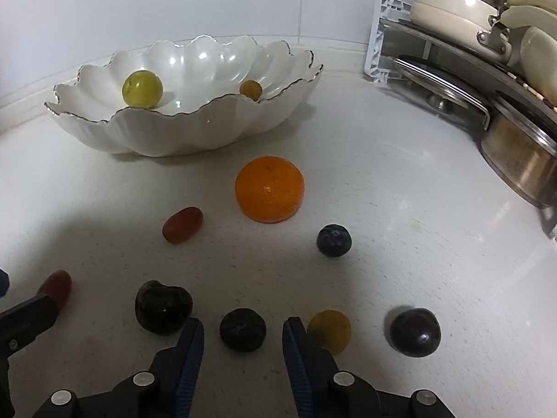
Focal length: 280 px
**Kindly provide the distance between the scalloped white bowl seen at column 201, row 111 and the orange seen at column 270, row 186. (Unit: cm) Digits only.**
6.6

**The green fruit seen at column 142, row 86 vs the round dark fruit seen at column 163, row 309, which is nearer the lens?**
round dark fruit

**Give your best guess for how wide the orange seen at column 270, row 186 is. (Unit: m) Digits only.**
0.044

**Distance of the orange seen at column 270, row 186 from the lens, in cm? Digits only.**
17.1

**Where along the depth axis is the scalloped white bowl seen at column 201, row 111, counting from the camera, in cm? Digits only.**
16.7

